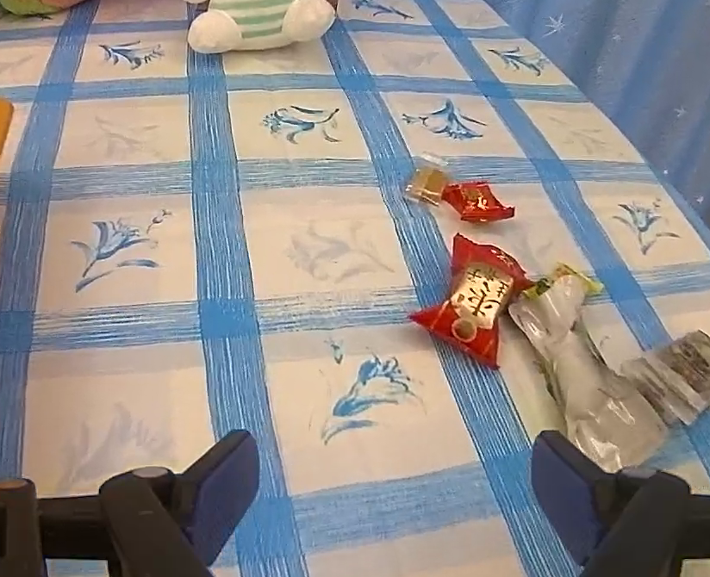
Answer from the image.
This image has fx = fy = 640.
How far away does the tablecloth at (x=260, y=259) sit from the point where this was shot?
350mm.
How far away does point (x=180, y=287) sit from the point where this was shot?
327mm.
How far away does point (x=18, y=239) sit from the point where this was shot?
329mm.
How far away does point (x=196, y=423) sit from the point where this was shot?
276mm.
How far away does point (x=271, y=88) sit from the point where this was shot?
464mm.
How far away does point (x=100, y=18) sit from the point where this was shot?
517mm.
